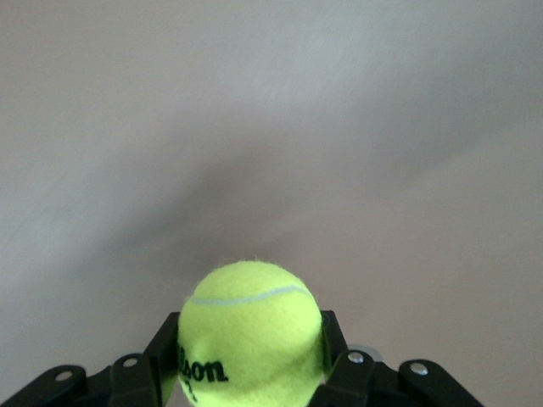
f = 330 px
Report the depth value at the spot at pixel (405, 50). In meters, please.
0.280

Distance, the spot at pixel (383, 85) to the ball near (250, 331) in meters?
0.252

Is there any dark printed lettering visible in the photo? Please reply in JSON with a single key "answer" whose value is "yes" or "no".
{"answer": "yes"}

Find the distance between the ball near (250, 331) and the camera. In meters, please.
0.112

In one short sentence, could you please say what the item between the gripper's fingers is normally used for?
It is normally used for playing tennis.

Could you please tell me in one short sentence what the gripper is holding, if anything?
The gripper is holding a yellow-green tennis ball.

